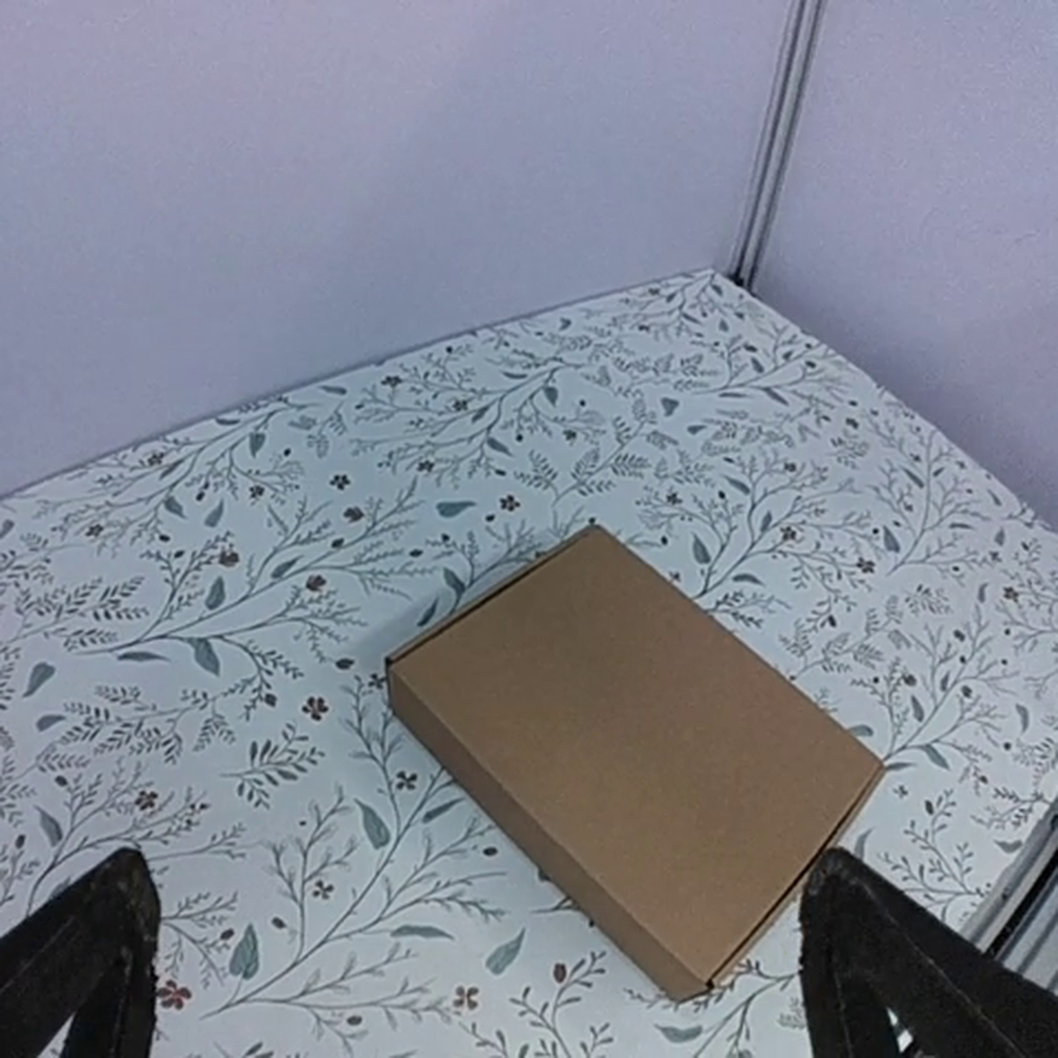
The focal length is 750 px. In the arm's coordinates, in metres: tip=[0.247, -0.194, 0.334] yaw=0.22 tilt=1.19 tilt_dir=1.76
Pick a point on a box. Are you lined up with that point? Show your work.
Box: pixel (664, 772)
Spot straight below the gripper: (429, 1041)
Offset right in the picture ~ 0.124 m
Offset up in the picture ~ 0.141 m
Picture right, in the arm's axes = (cos(yaw), sin(yaw)) = (cos(0.22), sin(0.22)) = (0.976, 0.218)
Picture up, in the arm's axes = (-sin(yaw), cos(yaw)) = (-0.218, 0.976)
Move = offset right * picture right + offset up * picture up = 0.124 * (0.976, 0.218) + 0.141 * (-0.218, 0.976) = (0.090, 0.165) m
Target = tip + move = (0.247, -0.194) + (0.090, 0.165) = (0.337, -0.029) m
Length of the move = sqrt(0.090**2 + 0.165**2) = 0.188 m
Lined up (within 0.02 m)? 0.188 >= 0.02, so no
